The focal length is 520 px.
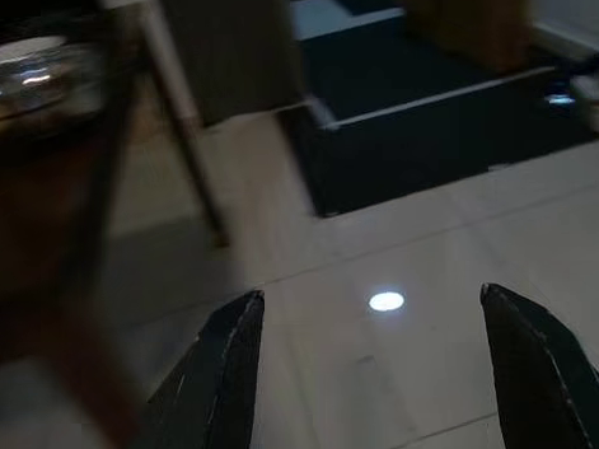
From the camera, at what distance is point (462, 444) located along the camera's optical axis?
0.881 m

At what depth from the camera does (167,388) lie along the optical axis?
0.263ft

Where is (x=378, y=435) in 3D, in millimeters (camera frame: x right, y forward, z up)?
(144, 926, -384)

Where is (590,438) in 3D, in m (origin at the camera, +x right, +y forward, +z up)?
(0.038, 0.065, -0.028)

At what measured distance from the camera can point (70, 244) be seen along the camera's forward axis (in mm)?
417

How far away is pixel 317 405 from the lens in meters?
1.004

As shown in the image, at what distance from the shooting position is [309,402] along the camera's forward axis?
101.3 centimetres

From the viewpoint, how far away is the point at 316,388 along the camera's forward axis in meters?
1.035

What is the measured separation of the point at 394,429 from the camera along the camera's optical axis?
929 mm

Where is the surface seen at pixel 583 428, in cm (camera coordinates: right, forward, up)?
(3.8, 6.7, -2.7)

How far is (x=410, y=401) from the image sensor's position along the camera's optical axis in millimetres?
967

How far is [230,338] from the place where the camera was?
9.0 cm
